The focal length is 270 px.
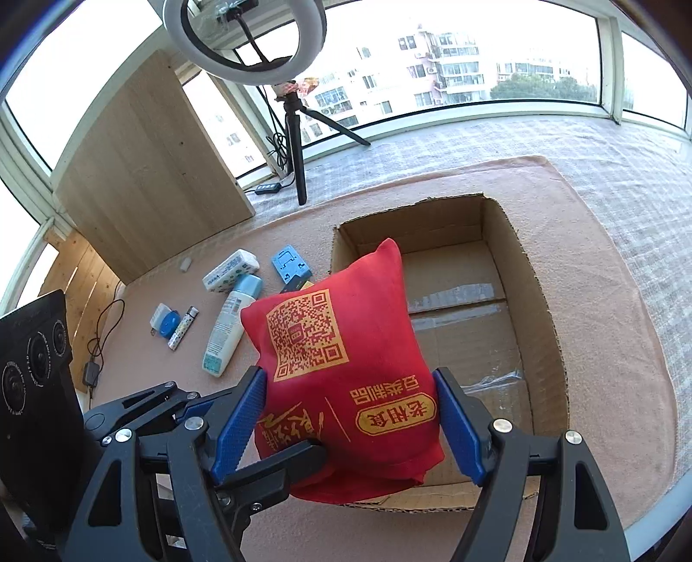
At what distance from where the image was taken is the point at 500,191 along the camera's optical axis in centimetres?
30.0

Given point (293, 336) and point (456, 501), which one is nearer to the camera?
point (293, 336)

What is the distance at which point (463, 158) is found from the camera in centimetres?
36.4

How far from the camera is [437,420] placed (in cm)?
9.2

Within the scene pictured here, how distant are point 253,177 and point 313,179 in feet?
0.602

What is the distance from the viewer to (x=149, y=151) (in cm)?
34.9

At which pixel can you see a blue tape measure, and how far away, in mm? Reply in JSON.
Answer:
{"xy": [169, 324], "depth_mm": 390}

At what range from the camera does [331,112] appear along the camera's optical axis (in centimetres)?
45.7

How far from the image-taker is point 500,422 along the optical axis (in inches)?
2.68

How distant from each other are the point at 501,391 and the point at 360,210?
29.7 cm

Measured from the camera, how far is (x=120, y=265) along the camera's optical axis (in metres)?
0.562

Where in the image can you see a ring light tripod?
[294, 143]

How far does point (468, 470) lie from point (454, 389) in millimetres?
32

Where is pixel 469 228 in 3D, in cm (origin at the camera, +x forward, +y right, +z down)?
(26.0, 13.3, -7.8)

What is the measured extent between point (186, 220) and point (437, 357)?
1.761 feet

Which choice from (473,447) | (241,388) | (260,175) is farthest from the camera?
(260,175)

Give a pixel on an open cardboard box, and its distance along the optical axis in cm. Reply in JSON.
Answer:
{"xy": [532, 303], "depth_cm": 17.4}

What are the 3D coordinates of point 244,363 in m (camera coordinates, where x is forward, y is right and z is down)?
(0.307, -0.127, 0.079)

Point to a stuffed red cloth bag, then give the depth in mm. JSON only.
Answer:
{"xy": [346, 372], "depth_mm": 90}

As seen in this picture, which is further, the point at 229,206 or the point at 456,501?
the point at 229,206

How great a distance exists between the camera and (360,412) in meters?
0.090
